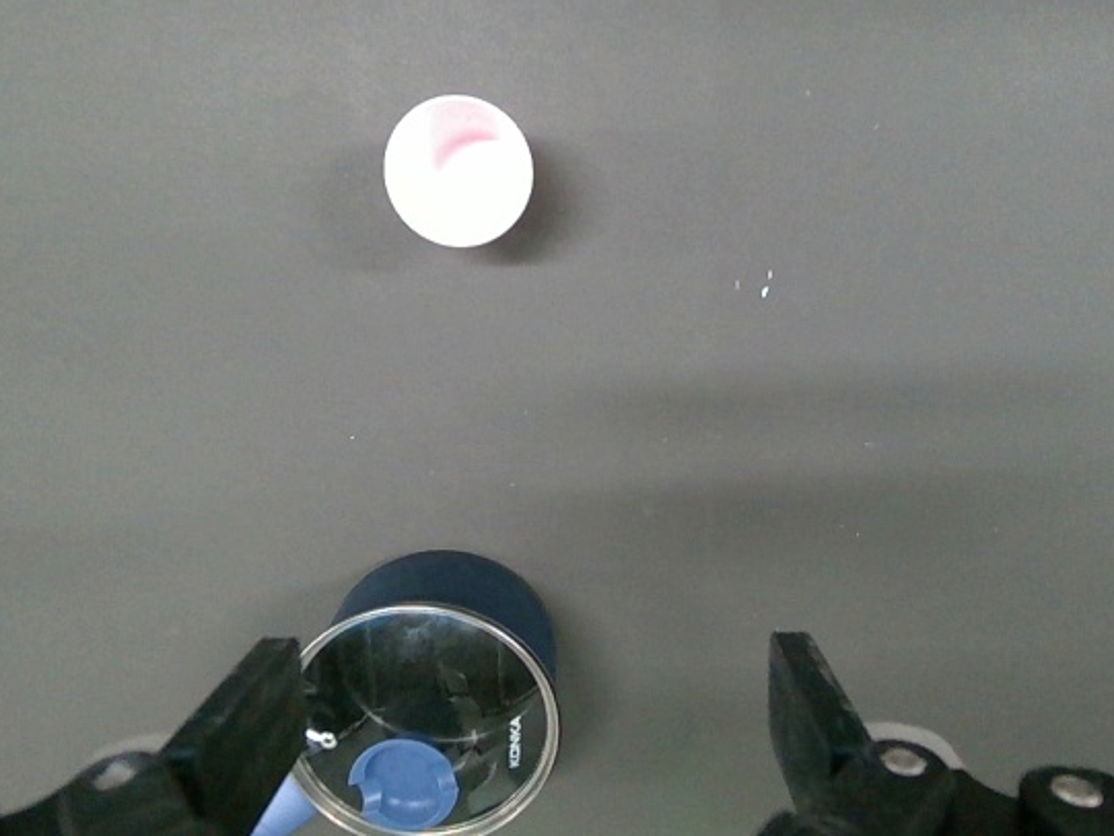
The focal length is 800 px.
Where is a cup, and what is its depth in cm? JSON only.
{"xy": [458, 173], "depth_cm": 48.3}
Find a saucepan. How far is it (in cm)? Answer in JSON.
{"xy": [431, 697], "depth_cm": 50.4}
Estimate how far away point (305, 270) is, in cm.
49.7
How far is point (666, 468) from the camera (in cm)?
53.3
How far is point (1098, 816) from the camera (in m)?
0.091
